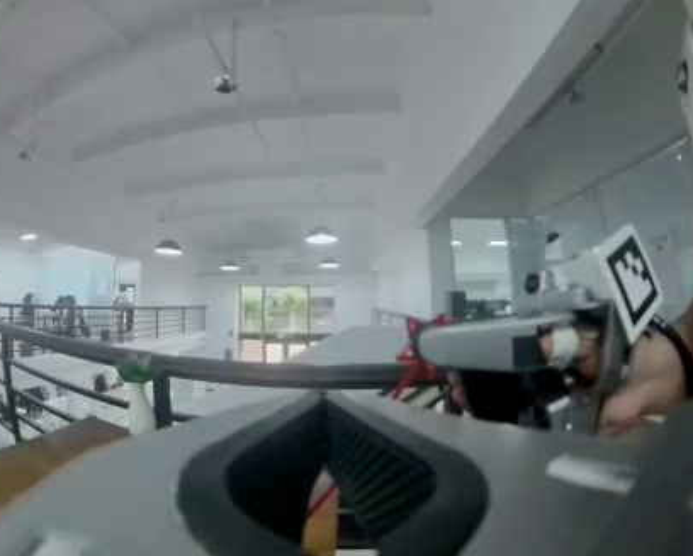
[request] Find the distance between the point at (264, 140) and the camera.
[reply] 386cm
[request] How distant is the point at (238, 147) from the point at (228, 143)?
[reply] 21cm
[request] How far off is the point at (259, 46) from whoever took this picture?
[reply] 224cm
